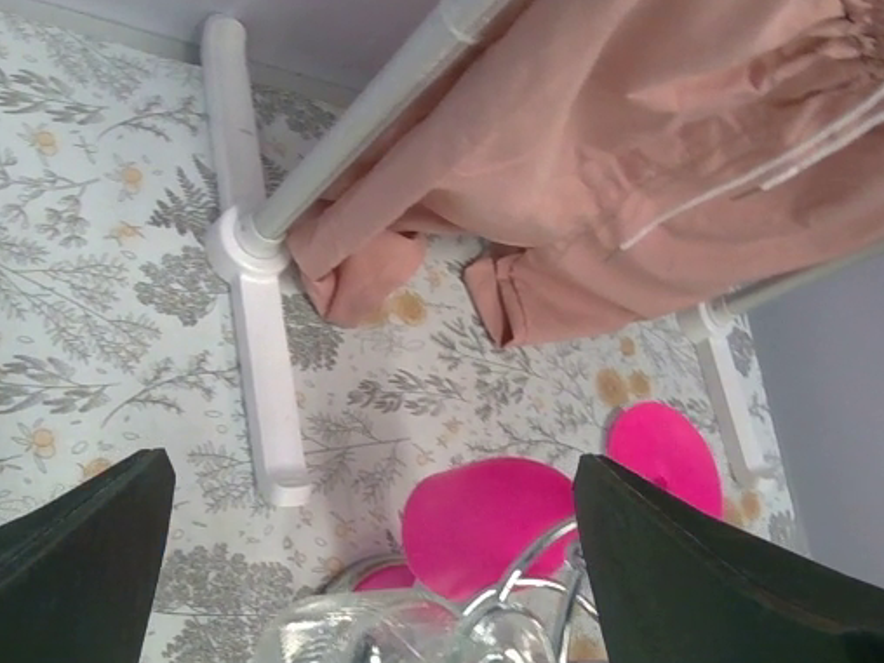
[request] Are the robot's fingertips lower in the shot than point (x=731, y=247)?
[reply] Yes.
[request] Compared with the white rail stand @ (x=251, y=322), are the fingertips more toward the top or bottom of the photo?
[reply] The fingertips are closer to the bottom edge than the white rail stand @ (x=251, y=322).
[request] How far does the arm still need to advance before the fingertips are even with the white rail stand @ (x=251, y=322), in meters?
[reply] 0.271 meters along the approach axis.
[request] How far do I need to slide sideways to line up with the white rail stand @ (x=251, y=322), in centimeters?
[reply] Probably 9.0 centimeters to the left.
